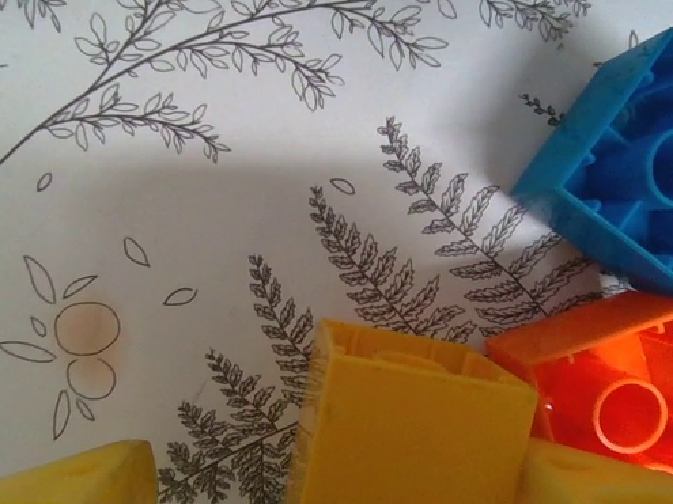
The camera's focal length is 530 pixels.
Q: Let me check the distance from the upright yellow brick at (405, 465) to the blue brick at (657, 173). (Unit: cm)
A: 6.7 cm
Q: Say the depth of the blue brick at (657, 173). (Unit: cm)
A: 9.5 cm
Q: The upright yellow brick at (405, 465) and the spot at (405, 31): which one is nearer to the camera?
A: The upright yellow brick at (405, 465)
